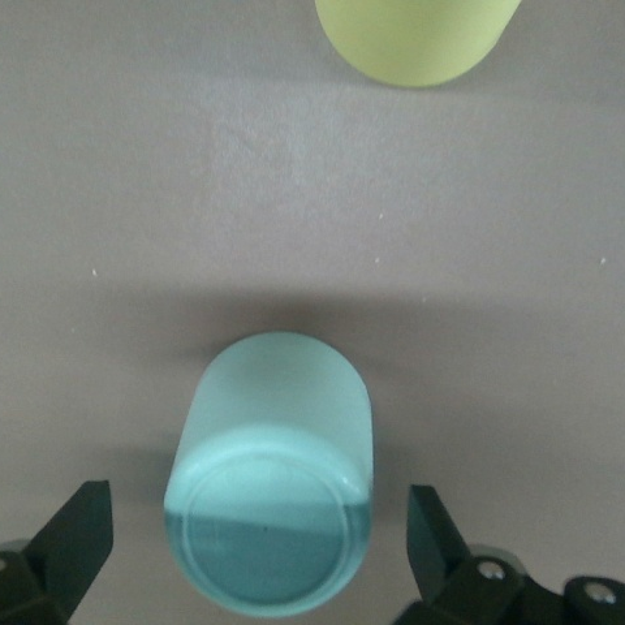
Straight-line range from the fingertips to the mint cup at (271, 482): 4.2 centimetres.
